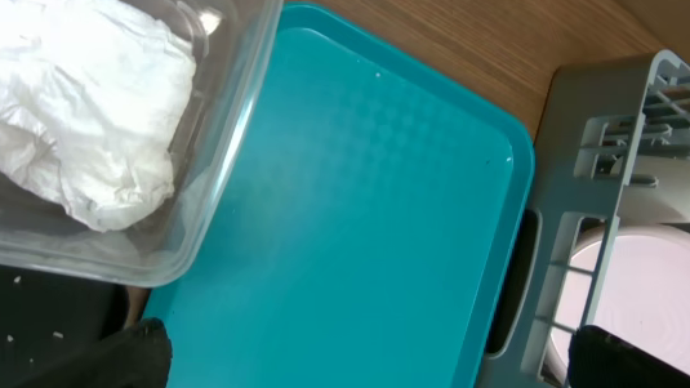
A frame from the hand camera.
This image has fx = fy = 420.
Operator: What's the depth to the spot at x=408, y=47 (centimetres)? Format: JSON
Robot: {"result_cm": 37}
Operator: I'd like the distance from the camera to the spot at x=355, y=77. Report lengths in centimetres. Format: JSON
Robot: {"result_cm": 35}
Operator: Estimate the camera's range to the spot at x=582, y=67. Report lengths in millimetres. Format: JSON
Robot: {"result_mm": 417}
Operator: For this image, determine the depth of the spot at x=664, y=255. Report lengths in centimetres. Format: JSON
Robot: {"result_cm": 35}
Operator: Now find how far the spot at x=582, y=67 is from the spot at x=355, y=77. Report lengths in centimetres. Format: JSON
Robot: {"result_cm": 25}
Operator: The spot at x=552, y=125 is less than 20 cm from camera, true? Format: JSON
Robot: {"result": false}
